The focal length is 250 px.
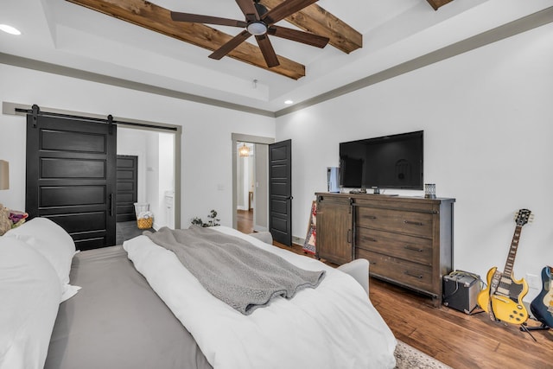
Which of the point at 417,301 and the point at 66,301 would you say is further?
the point at 417,301

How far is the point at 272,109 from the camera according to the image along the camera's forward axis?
16.8 feet

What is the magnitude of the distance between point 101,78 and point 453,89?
14.6ft

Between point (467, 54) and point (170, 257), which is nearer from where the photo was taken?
point (170, 257)

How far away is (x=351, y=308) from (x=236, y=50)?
128 inches

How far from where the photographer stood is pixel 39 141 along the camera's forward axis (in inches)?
119

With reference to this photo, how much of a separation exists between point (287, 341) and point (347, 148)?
316 centimetres

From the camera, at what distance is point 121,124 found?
142 inches

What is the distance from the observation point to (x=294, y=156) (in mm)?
4820

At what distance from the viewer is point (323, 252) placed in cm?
369

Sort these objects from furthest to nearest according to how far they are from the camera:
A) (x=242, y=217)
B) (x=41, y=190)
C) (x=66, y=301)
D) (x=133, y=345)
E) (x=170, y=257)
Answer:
(x=242, y=217)
(x=41, y=190)
(x=170, y=257)
(x=66, y=301)
(x=133, y=345)

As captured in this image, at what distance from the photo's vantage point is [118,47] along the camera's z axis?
3172 mm

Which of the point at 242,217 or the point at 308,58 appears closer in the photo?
the point at 308,58

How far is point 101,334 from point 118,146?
684cm

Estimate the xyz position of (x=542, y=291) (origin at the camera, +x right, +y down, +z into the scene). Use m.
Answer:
(2.23, 0.90, 2.09)

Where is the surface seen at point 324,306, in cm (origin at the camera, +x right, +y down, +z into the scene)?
(24, 61, 125)

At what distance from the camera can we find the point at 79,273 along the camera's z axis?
1.66 metres

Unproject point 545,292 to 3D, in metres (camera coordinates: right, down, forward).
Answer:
(2.22, 0.89, 2.05)

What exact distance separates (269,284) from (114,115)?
3.50 meters

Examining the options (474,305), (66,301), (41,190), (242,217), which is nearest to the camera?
(66,301)

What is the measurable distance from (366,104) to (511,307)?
275 cm

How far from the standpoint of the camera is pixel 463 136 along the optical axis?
2.71 m

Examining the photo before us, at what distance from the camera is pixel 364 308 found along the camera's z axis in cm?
142
